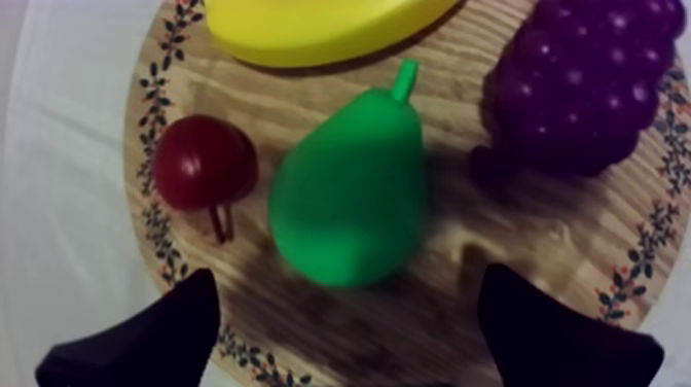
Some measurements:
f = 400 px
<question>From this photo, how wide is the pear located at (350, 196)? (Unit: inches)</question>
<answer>2.4 inches</answer>
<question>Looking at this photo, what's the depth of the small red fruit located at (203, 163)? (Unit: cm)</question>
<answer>18.1 centimetres</answer>
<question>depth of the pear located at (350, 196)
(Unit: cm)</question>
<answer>14.3 centimetres</answer>
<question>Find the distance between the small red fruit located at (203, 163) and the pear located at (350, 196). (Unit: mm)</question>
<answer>81 millimetres</answer>
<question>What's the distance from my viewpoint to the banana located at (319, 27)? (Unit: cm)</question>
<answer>16.4 centimetres</answer>
